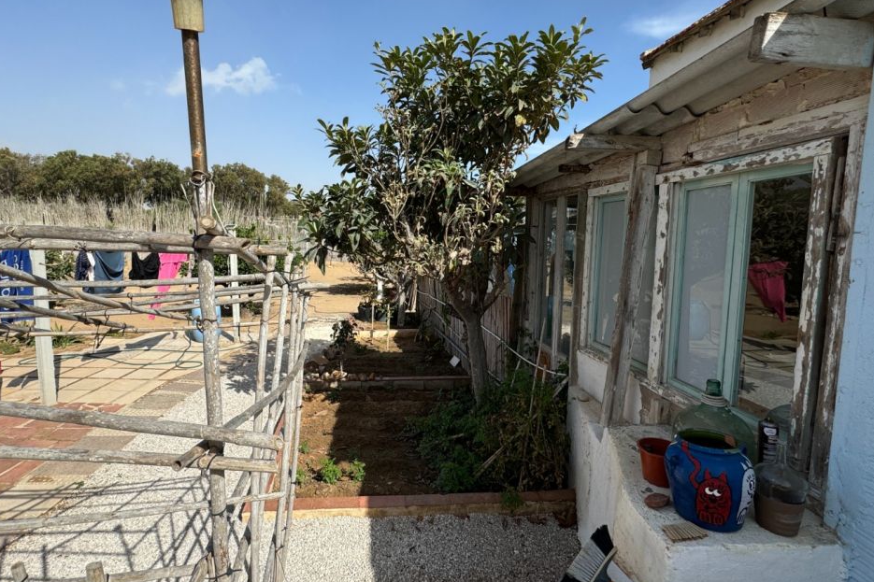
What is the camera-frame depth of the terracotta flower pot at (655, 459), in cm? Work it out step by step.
Edges: (654, 437), (654, 486)
Physical span across the line of sight: about 28.3 cm
Span in pixels = 486 - 437 = 49 px
Focal length: about 460 px
Depth = focal length * physical span / span in pixels = 460 * 28.3 / 49 = 265.7 cm
